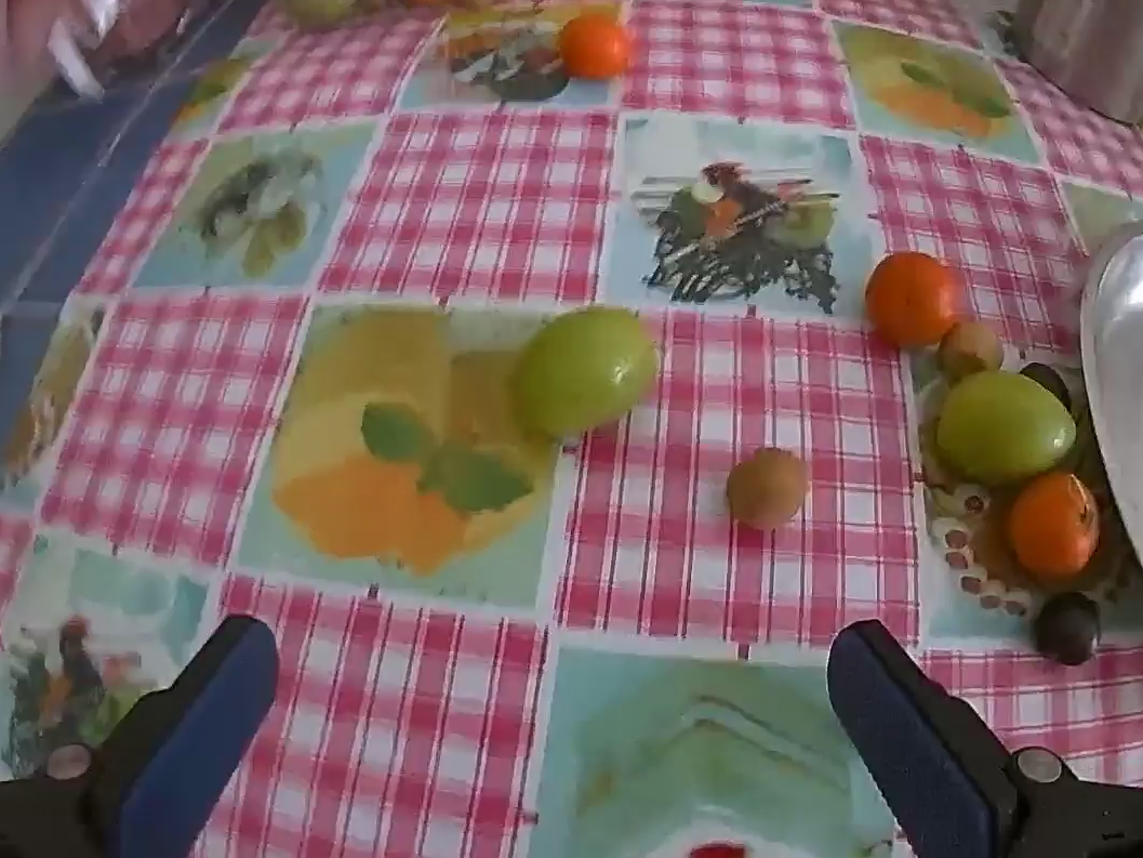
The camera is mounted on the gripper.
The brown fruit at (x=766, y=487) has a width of 2.4cm.
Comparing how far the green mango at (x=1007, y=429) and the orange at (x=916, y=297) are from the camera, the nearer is the green mango.
